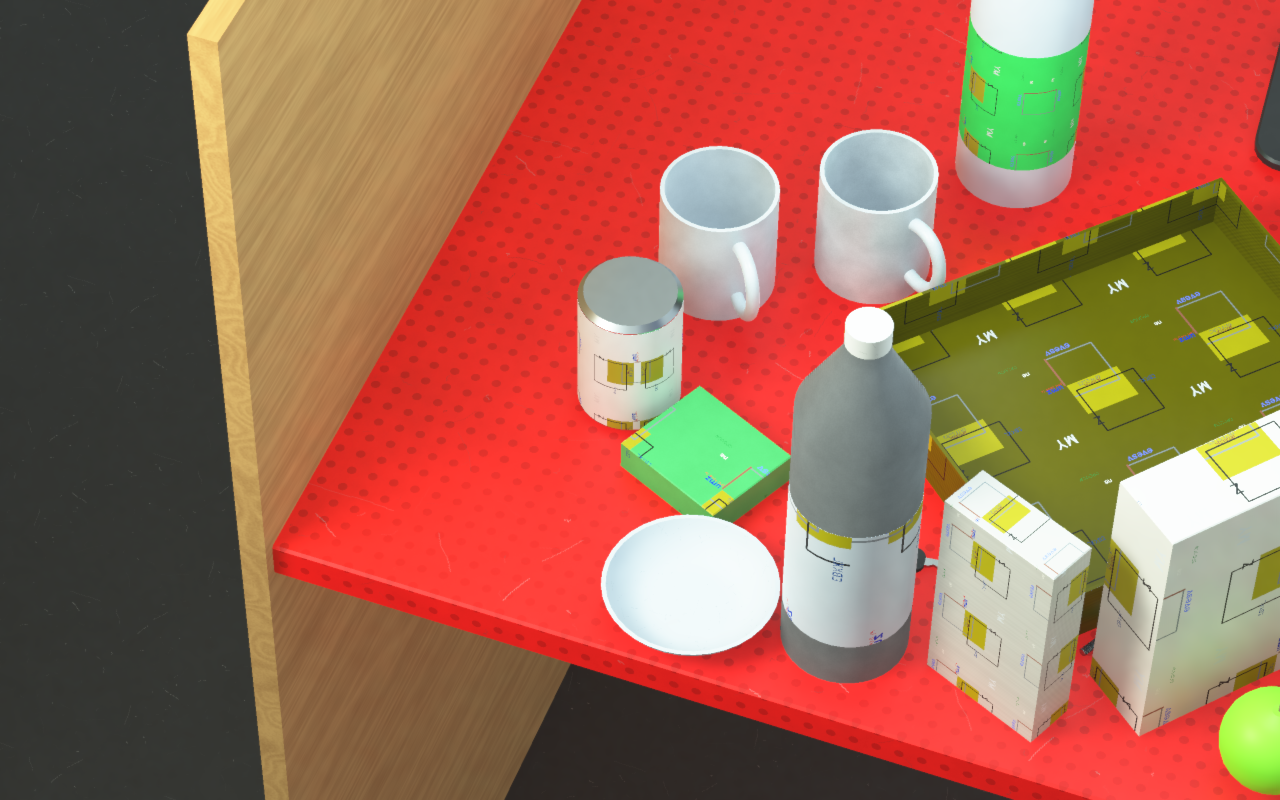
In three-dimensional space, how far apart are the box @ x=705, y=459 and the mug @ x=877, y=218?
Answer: 22 cm.
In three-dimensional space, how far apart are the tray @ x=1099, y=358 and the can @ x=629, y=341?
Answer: 36 cm.
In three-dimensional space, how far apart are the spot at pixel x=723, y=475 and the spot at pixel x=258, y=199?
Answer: 42 cm.
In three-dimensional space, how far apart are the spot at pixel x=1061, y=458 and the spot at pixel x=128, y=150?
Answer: 161 cm.
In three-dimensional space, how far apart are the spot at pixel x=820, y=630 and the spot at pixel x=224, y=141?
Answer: 53 cm.
